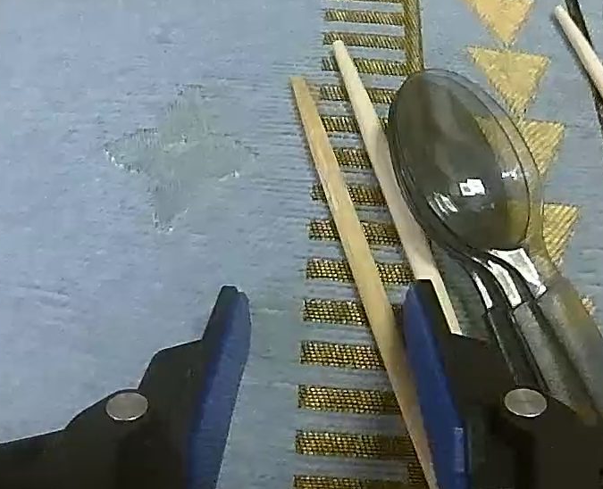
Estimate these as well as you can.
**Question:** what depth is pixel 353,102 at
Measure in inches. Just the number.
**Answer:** 6

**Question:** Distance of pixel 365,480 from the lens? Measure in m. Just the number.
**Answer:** 0.12

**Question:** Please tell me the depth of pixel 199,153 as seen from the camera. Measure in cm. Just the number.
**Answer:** 15

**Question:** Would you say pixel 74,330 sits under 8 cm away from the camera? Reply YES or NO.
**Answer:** NO

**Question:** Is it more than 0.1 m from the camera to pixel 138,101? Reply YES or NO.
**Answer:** YES

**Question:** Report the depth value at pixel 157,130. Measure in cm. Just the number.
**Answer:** 16

